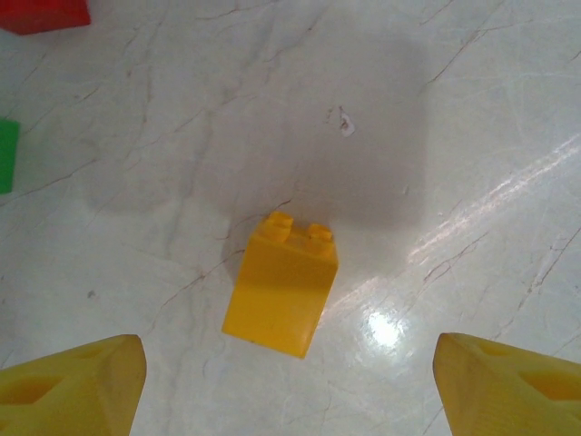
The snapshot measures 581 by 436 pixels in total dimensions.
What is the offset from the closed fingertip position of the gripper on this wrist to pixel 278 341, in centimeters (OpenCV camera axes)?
(-0.3, 0.8, 3.3)

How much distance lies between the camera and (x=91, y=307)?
16.5 cm

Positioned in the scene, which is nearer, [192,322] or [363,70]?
[363,70]

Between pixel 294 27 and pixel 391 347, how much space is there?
13.8cm

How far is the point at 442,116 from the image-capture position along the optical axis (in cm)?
13.5

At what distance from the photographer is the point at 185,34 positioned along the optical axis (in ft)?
0.450

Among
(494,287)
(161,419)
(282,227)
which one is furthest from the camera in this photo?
(161,419)

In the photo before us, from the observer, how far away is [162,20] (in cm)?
13.7

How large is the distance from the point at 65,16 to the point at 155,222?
84 millimetres

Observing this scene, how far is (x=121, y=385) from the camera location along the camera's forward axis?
8.1 cm

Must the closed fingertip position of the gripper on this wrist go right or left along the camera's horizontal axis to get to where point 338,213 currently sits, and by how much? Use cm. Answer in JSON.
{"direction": "right", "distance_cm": 2.1}

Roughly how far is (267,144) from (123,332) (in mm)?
111

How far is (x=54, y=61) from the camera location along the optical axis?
0.470 feet

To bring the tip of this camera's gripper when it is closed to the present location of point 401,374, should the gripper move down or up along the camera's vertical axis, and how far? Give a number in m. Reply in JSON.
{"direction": "down", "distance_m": 0.034}

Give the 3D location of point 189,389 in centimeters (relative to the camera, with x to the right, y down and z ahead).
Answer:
(-4.6, 8.1, 17.0)

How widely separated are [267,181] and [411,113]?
62mm

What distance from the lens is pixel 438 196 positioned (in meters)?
0.142

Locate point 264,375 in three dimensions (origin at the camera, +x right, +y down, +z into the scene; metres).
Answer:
(-0.010, 0.072, 0.165)

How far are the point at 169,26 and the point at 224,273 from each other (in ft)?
0.335

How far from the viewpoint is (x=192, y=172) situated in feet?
0.485

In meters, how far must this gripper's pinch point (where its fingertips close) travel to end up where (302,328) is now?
0.032

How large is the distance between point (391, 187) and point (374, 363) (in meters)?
0.079

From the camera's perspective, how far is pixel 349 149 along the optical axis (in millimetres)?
141

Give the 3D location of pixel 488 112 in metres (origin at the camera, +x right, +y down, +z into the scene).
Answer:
(0.077, -0.041, 0.134)

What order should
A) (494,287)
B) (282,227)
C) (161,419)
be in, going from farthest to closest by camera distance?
1. (161,419)
2. (494,287)
3. (282,227)

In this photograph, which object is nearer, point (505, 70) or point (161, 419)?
point (505, 70)

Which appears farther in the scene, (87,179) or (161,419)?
(161,419)
